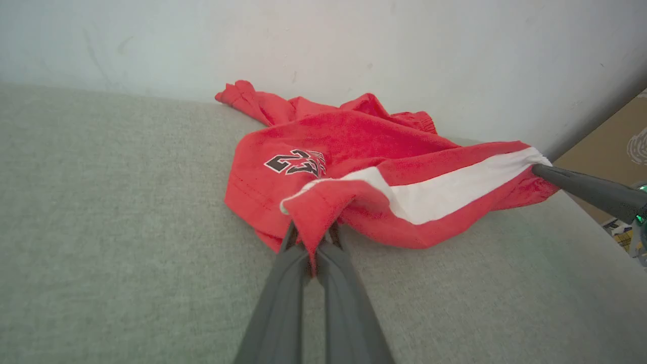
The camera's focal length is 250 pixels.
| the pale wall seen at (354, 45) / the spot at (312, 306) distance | 393 mm |
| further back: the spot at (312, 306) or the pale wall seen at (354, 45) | the pale wall seen at (354, 45) |
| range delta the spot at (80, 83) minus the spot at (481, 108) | -274 mm |
